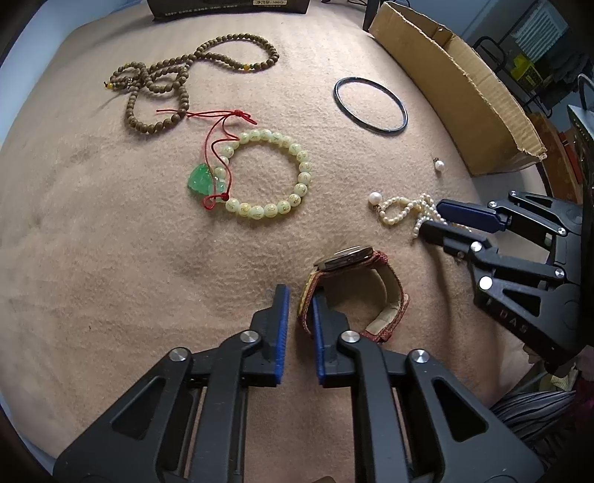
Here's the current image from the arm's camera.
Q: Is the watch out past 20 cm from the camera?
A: nope
